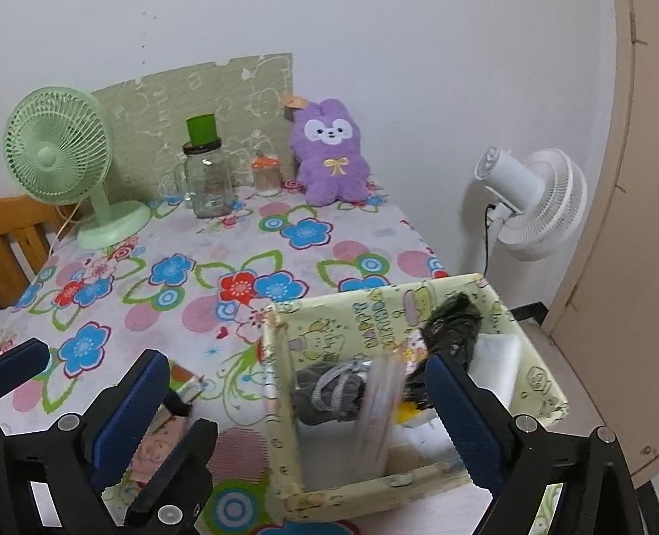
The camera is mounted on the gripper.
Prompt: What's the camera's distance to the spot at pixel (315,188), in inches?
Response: 22.8

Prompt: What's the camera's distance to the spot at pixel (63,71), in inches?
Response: 16.6

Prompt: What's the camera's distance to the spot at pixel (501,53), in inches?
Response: 23.6

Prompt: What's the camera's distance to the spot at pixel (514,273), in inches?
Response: 43.3

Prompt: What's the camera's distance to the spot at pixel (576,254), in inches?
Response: 39.7

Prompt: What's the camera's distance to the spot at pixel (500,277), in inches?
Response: 43.0

